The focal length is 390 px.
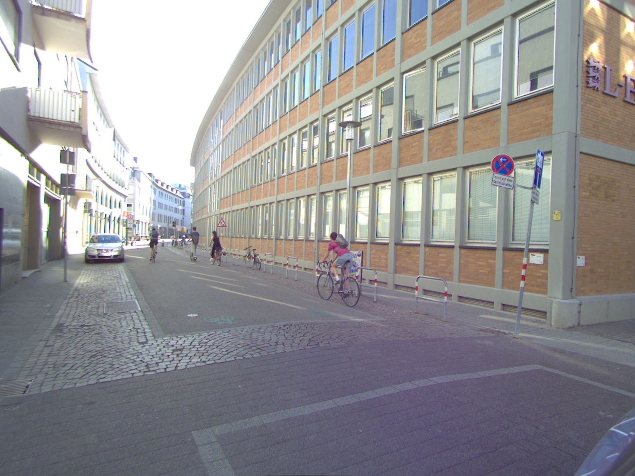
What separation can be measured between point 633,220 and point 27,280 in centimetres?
1581

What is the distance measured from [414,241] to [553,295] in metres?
4.33

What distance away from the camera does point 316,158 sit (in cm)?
1799

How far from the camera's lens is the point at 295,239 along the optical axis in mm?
19105

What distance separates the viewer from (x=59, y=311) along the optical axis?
754 centimetres

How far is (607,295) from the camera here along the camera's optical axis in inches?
335

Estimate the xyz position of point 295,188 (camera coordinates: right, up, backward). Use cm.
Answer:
(-108, 236, -1928)

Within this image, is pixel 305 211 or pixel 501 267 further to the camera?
pixel 305 211

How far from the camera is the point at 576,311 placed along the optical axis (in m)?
7.76

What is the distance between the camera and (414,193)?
39.4ft

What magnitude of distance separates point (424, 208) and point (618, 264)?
4.56 metres

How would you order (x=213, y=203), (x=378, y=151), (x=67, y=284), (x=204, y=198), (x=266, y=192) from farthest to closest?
1. (x=204, y=198)
2. (x=213, y=203)
3. (x=266, y=192)
4. (x=378, y=151)
5. (x=67, y=284)

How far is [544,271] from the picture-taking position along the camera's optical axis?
27.5 ft

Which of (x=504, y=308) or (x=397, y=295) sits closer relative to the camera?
(x=504, y=308)

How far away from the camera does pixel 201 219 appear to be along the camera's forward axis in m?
46.8

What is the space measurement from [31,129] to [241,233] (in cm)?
1720

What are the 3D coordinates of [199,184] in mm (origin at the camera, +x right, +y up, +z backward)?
(-15666, 6784, -51488)

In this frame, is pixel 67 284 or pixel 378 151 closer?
pixel 67 284

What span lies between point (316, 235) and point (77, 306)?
10.3 meters

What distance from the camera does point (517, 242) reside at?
8988mm

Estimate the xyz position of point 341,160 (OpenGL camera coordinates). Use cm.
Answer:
(96, 292, -1549)

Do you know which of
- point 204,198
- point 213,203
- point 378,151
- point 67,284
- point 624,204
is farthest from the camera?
point 204,198

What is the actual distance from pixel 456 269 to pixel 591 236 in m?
2.98
